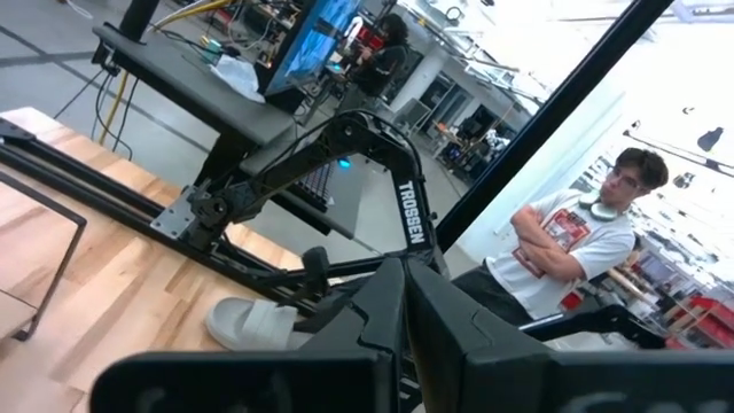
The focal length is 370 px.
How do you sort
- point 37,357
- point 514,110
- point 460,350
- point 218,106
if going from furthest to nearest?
point 514,110, point 218,106, point 37,357, point 460,350

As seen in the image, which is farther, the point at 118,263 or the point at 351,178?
the point at 351,178

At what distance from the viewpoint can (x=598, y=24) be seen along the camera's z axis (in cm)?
403.8

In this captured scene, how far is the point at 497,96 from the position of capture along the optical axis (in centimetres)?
493.4

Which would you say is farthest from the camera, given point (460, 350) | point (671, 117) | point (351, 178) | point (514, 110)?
point (514, 110)

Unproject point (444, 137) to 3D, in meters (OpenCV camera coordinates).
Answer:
(1.022, -1.007, 5.125)

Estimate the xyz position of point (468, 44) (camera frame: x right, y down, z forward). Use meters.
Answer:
(1.274, -2.154, 4.798)

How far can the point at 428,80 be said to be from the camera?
5.015 meters

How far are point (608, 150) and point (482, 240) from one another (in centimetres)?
153.4

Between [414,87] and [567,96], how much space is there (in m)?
4.719

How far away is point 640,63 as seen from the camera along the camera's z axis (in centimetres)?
345.8

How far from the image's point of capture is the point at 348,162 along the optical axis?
146.3 centimetres

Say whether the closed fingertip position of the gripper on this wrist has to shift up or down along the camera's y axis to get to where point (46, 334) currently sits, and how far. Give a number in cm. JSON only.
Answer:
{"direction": "down", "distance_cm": 12.9}

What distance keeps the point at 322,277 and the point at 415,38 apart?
16.261 feet

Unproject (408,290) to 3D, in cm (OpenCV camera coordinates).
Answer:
(0.9, 1.9, 9.0)

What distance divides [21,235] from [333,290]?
44.3cm

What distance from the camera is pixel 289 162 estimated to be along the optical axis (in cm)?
58.4

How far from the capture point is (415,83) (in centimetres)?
504.1

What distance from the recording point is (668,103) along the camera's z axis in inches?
138.42

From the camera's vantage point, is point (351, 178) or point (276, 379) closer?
point (276, 379)

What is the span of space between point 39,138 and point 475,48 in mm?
4977

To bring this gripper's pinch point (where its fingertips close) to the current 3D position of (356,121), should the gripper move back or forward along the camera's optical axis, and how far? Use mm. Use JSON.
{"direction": "forward", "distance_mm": 418}

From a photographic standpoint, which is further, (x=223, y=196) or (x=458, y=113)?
(x=458, y=113)

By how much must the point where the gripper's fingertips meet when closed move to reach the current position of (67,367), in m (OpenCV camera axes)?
(-0.359, 0.162, 0.313)

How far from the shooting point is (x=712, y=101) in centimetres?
340.0

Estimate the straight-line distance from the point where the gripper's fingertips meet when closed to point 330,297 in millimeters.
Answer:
491

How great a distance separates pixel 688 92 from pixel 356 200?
390.6 cm
